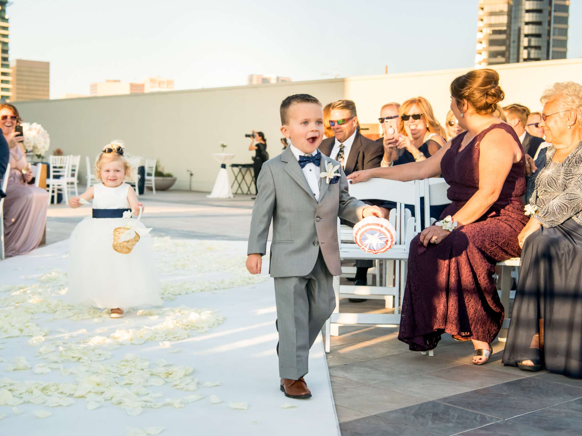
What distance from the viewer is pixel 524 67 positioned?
1544cm

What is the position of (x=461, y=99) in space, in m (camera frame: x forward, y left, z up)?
(3.87, -1.06, 0.74)

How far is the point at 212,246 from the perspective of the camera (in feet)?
26.8

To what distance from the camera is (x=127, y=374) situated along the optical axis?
314 centimetres

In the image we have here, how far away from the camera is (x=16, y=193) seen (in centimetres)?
742

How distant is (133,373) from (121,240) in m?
1.36

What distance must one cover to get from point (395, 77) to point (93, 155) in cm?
1474

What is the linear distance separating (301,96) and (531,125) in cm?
524

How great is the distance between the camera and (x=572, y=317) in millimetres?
3389

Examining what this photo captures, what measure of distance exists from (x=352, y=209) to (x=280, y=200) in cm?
37

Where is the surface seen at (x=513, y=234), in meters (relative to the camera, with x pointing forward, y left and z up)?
(3.73, -1.33, -0.10)

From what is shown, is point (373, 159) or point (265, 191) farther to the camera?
point (373, 159)

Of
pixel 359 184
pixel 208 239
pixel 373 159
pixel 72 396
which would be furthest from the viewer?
pixel 208 239

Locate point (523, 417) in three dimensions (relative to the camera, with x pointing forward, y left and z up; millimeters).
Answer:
(2717, -1014, -873)

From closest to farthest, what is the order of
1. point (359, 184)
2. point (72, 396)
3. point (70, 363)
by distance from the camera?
point (72, 396) < point (70, 363) < point (359, 184)

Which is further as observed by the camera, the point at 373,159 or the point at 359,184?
the point at 373,159

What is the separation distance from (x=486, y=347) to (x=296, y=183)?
1.56m

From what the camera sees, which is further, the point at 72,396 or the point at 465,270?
the point at 465,270

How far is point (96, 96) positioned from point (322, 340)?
24358 mm

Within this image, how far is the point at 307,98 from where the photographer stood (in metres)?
2.84

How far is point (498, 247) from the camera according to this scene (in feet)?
12.0

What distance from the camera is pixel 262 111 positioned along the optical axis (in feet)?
68.8

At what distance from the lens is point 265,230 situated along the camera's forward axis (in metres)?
2.87
